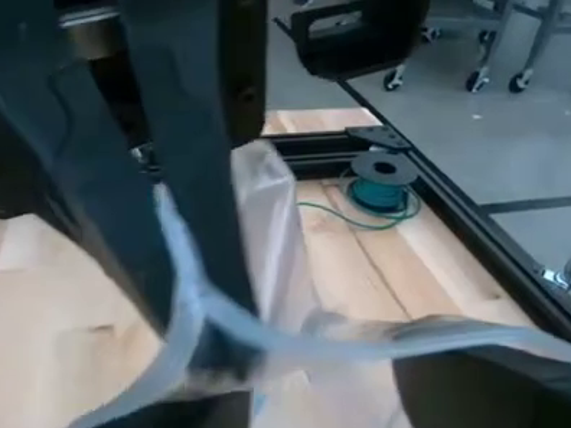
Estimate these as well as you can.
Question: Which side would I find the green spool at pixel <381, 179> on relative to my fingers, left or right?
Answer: right

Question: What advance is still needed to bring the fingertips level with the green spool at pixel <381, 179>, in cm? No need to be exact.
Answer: around 36 centimetres

